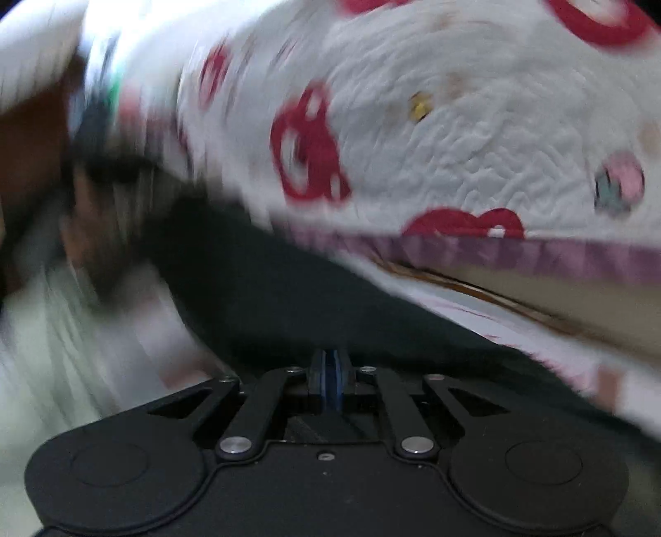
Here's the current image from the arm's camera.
The actual distance between pixel (276, 442) and pixel (530, 342) is close to 14.2 in.
Measured in 3D, the distance from pixel (481, 178) to pixel (273, 206) is 17.7 in.
The distance between the lens and pixel (500, 100) is 11.0 in.
The camera is separated from pixel (273, 206) by 26.1 in.
The camera is separated from pixel (530, 342) by 12.2 in.
